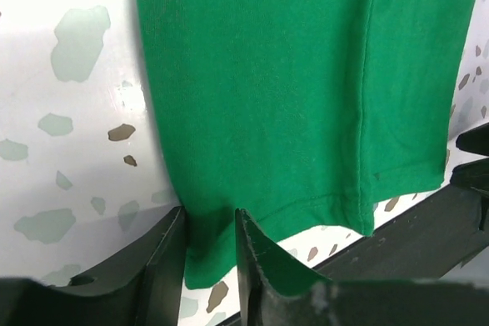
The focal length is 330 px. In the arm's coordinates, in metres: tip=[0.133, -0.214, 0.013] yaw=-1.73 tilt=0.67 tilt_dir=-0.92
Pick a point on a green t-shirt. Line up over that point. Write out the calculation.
Green t-shirt: at (302, 72)
Going straight down, the gripper lands at: (205, 208)
Gap right in the image ≈ 0.055 m
Gap up in the image ≈ 0.059 m
Image right, in the arm's axes = (cos(yaw), sin(yaw)) = (cos(-1.73), sin(-1.73)) = (-0.159, -0.987)
Image up, in the arm's axes = (-sin(yaw), cos(yaw)) = (0.987, -0.159)
Move = gap right · image right + gap up · image up = 0.055 · (-0.159, -0.987) + 0.059 · (0.987, -0.159) = (0.049, -0.064) m
Goal = tip + move = (0.133, -0.214) + (0.049, -0.064) = (0.182, -0.278) m
Length of the move = √(0.049² + (-0.064)²) = 0.081 m
Lined up before the move (within 0.02 m)? 0.081 ≥ 0.02, so no
